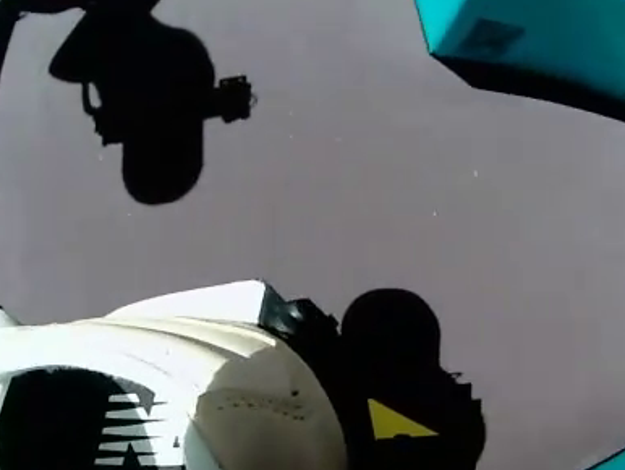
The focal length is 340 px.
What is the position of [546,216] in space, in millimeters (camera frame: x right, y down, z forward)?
(191, -21, 233)

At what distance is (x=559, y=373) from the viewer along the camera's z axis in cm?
21.8

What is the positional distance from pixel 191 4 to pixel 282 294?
27.9 cm

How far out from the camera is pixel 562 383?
0.712 feet

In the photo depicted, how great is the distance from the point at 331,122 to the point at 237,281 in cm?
13.0

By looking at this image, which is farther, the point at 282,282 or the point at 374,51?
the point at 374,51

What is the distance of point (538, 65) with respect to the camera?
232mm

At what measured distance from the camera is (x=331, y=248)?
230 mm

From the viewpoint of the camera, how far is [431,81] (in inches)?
9.63

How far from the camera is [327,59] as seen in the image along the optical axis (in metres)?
0.246

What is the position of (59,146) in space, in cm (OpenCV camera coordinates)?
(-23.0, -8.7, 24.0)

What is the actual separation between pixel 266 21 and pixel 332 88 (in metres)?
0.092

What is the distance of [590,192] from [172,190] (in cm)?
35.5

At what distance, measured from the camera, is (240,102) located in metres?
0.241

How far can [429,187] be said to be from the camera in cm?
23.5

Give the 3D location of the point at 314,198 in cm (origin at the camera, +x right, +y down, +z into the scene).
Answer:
(0.2, -2.5, 23.3)

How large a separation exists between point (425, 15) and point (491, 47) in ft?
0.207

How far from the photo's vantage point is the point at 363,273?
0.228m

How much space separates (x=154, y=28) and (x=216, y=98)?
117 mm
